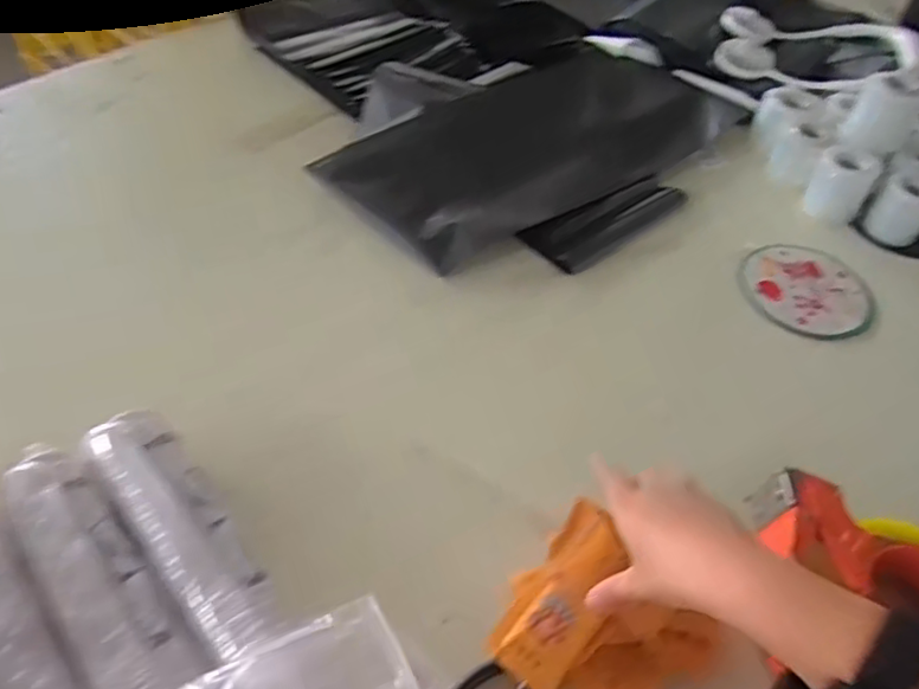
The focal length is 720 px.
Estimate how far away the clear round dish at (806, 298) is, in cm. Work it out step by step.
Edges: (741, 262), (872, 321)
Actual size ≈ 15.4 cm
Size in the image = √((872 - 741)² + (321 - 262)²) = 144 px
Distance from the camera = focal length × actual size / size in the image = 720 × 15.4 / 144 = 77.0 cm
